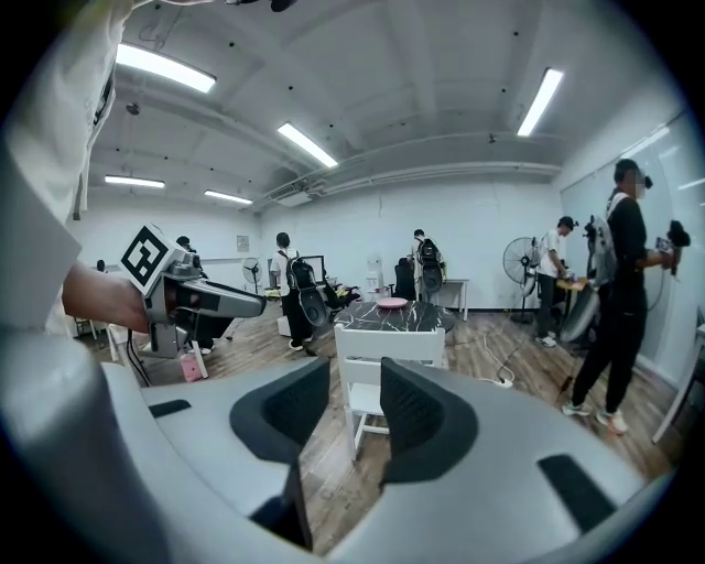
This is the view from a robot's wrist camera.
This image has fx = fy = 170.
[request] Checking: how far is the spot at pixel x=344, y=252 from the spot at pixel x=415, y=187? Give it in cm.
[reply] 214.1 cm
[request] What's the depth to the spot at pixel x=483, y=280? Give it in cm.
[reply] 271.5 cm
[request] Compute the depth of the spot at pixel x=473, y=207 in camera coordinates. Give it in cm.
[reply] 263.8 cm
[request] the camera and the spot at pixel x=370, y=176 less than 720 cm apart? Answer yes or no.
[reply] yes
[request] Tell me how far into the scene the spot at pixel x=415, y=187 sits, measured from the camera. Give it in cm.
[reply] 309.0 cm
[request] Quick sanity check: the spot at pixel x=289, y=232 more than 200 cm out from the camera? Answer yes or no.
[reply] yes
